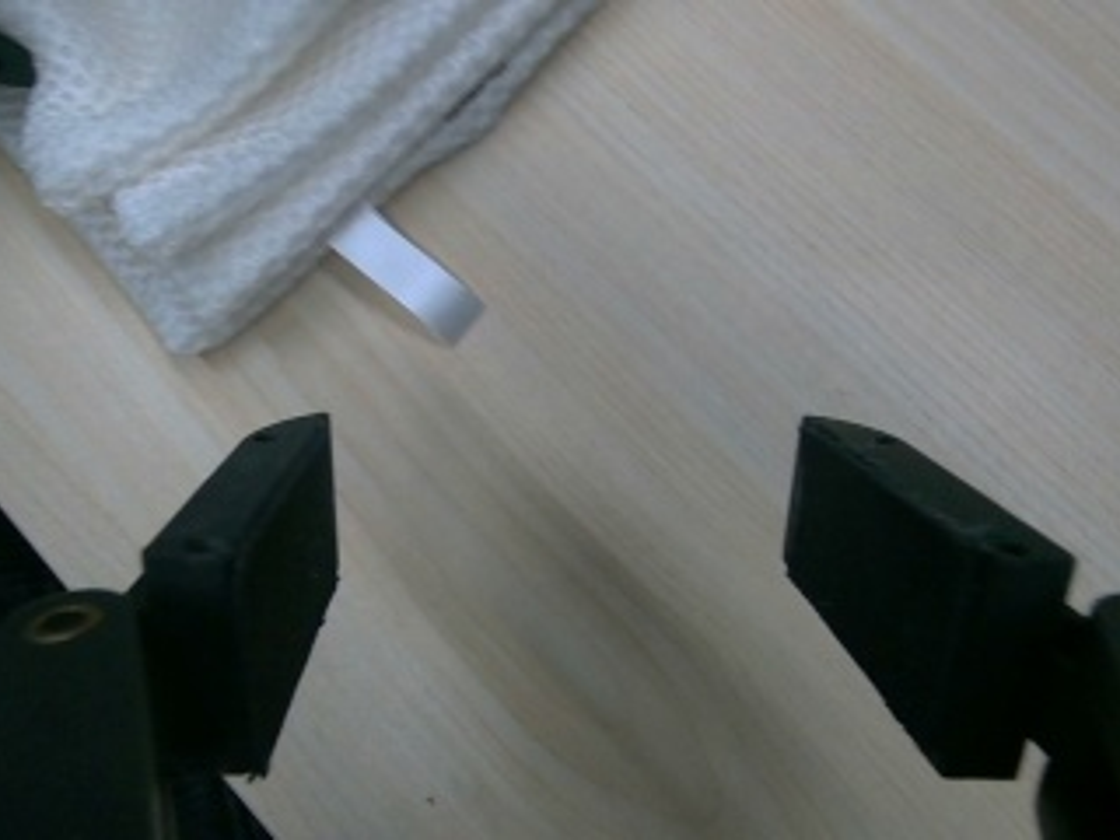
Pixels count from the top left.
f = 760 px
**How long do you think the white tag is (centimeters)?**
Maybe 3.1 cm.

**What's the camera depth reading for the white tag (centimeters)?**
Approximately 14.5 cm.

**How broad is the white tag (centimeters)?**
1.1 cm, roughly.

